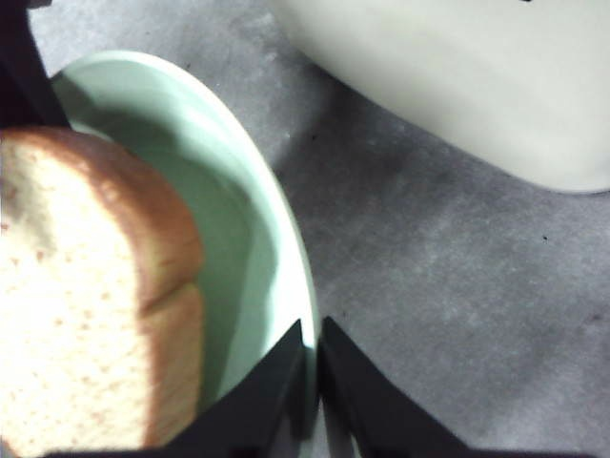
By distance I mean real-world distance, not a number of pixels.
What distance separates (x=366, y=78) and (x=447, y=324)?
0.139m

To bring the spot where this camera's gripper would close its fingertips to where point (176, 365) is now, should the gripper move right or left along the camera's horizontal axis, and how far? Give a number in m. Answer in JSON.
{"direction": "left", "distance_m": 0.050}

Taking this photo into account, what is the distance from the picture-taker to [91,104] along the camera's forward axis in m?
0.167

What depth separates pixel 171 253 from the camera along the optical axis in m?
0.146

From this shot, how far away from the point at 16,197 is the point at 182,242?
0.223ft

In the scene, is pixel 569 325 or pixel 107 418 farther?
pixel 569 325

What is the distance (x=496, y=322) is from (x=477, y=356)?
1.9cm

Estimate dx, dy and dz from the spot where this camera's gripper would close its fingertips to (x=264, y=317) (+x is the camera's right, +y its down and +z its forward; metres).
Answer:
(-0.018, 0.002, 0.029)

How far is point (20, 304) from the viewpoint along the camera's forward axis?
0.170 m

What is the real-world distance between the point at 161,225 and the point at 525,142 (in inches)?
5.79

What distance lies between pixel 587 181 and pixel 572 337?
0.074 m

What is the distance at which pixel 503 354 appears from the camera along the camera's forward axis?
0.702 ft

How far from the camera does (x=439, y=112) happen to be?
0.671ft

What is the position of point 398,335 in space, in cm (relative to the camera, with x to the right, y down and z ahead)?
(4.7, 5.9, 23.6)

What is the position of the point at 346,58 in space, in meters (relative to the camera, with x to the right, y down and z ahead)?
(0.018, -0.090, 0.230)

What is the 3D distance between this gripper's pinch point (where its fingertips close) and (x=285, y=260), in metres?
0.026

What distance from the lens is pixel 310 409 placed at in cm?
11.1

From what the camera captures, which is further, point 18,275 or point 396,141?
point 396,141

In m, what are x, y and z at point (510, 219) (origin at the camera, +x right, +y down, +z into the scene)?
(0.105, -0.004, 0.230)

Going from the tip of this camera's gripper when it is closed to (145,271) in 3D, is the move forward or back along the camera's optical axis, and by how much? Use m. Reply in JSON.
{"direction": "forward", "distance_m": 0.019}

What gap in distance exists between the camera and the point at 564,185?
0.198m

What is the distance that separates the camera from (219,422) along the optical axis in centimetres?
7.3

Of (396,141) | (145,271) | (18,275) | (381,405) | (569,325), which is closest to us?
(381,405)

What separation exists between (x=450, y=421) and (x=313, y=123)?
0.652ft

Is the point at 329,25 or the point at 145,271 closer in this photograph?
the point at 145,271

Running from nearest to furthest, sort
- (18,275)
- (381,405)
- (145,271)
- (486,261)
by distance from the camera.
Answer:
(381,405) → (145,271) → (18,275) → (486,261)

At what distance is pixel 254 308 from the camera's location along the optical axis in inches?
6.17
